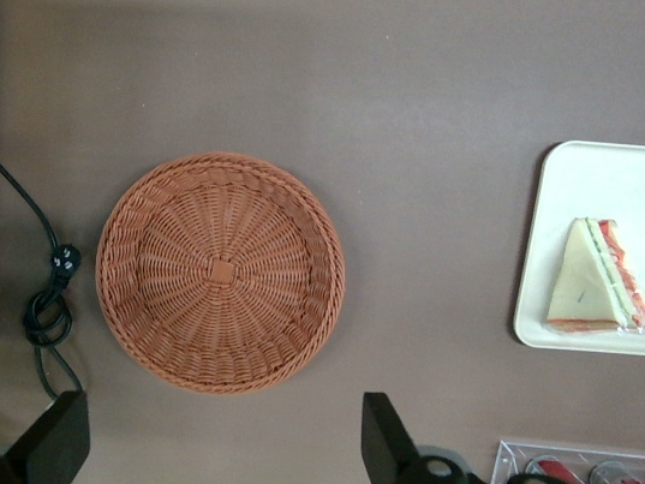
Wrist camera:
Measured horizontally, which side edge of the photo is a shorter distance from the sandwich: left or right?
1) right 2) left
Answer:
1
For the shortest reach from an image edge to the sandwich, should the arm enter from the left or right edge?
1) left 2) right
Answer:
2
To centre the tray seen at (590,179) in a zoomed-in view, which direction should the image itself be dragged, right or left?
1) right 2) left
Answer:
2
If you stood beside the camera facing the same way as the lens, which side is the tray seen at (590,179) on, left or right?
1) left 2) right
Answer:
2
